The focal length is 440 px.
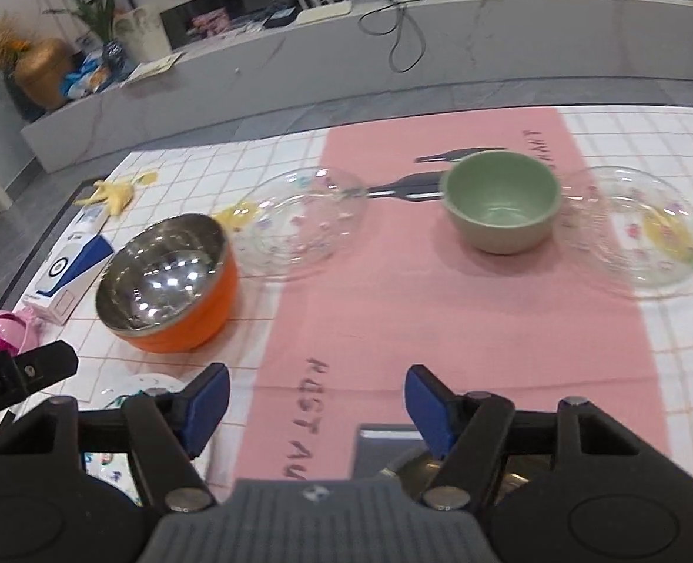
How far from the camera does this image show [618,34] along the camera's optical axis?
1.090 meters

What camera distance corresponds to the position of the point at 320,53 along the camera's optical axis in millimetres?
1333

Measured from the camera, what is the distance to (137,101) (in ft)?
5.071

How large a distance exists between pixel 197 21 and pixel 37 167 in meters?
1.286

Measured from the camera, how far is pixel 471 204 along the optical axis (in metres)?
0.357

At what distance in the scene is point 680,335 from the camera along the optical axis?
0.253m

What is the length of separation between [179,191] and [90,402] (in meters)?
0.301

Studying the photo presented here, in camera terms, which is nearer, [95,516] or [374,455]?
[95,516]

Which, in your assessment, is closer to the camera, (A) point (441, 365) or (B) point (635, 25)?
(A) point (441, 365)

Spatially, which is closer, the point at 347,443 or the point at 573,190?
the point at 347,443

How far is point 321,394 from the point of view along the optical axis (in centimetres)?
30.3

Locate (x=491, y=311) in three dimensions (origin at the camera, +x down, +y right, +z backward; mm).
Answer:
(22, 107, -313)

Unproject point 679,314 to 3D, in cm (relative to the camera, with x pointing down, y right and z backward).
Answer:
(2.7, 25.3, -26.3)

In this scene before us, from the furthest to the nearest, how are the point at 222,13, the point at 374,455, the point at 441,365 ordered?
the point at 222,13 > the point at 441,365 > the point at 374,455

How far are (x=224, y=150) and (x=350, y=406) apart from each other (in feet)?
1.421

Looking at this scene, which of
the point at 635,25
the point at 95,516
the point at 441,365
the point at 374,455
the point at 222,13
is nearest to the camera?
the point at 95,516

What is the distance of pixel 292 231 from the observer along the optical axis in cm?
42.5

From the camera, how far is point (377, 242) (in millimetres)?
387

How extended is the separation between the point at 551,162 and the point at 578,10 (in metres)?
1.140

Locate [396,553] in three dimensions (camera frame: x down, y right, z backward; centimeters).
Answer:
(3.4, 0.7, -4.7)

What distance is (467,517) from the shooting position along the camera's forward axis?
5.3 cm

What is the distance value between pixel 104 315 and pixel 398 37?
1.295m

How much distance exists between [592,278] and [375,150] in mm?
280
